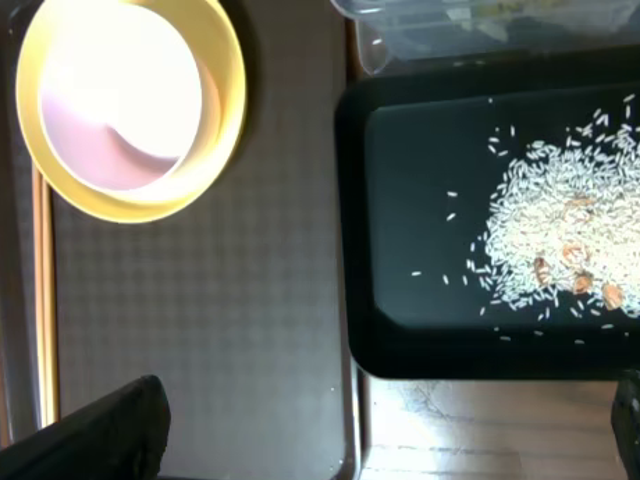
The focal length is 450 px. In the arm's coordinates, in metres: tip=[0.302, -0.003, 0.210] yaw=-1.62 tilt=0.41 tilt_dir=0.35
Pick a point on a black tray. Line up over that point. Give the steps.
Black tray: at (418, 120)
Going straight down, the gripper lands at: (437, 284)
Gap right in the picture ≈ -0.014 m
Gap up in the picture ≈ 0.111 m
Picture right, in the arm's axes = (cos(yaw), sin(yaw)) = (cos(-1.62), sin(-1.62)) = (-0.049, -0.999)
Picture up, in the arm's axes = (-sin(yaw), cos(yaw)) = (0.999, -0.049)
Move = gap right × picture right + gap up × picture up = -0.014 × (-0.049, -0.999) + 0.111 × (0.999, -0.049) = (0.112, 0.009) m
Target = tip + move = (0.302, -0.003) + (0.112, 0.009) = (0.414, 0.006) m
Length of the move = √(0.112² + 0.009²) = 0.112 m
Lined up to begin with (within 0.02 m)? 0.112 ≥ 0.02, so no
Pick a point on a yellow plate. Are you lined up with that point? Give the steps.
Yellow plate: at (121, 209)
Going straight down, the gripper lands at: (437, 284)
Gap right in the picture ≈ -0.234 m
Gap up in the picture ≈ 0.052 m
Picture right, in the arm's axes = (cos(yaw), sin(yaw)) = (cos(-1.62), sin(-1.62)) = (-0.049, -0.999)
Picture up, in the arm's axes = (-sin(yaw), cos(yaw)) = (0.999, -0.049)
Move = gap right × picture right + gap up × picture up = -0.234 × (-0.049, -0.999) + 0.052 × (0.999, -0.049) = (0.063, 0.231) m
Target = tip + move = (0.302, -0.003) + (0.063, 0.231) = (0.365, 0.228) m
Length of the move = √(0.063² + 0.231²) = 0.239 m
Lined up (within 0.02 m)? 0.239 ≥ 0.02, so no
